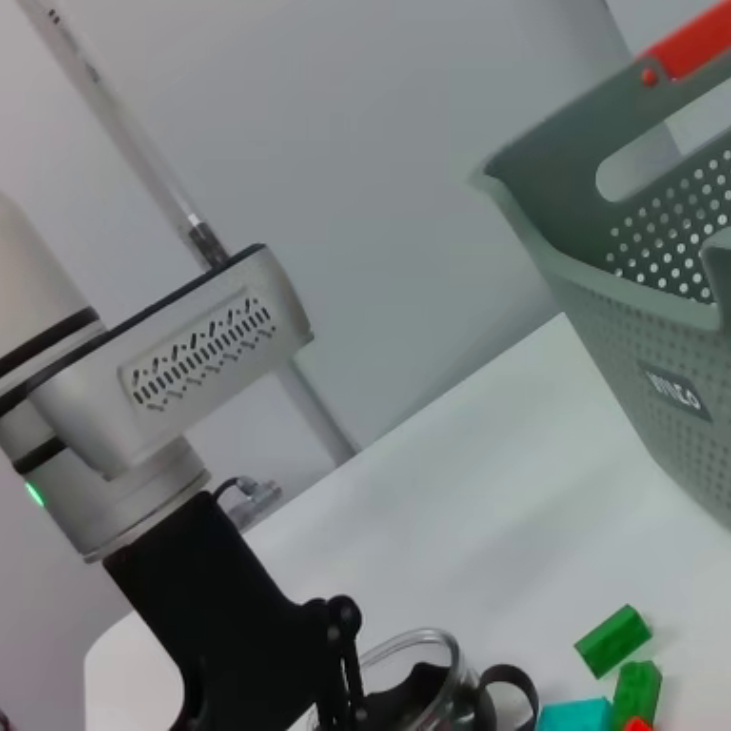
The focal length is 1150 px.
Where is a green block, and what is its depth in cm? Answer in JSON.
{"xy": [621, 634], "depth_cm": 50.2}
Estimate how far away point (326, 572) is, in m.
0.717
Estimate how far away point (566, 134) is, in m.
0.604
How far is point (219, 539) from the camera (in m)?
0.444
